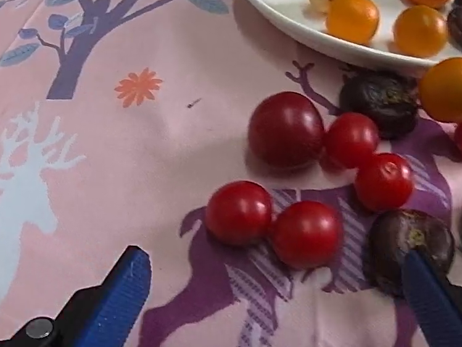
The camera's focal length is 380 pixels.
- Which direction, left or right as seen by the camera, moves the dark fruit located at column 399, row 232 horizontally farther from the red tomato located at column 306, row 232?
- Right.
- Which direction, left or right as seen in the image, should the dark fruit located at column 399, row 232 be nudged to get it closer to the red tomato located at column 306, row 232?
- Left.
